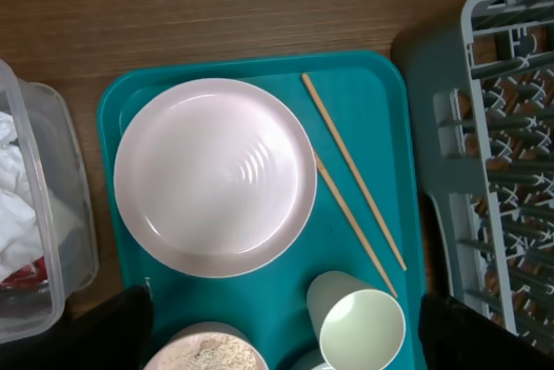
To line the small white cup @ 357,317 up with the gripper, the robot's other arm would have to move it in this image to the left.
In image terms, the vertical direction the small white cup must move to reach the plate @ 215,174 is up.
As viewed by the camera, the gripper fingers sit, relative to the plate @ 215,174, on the right.
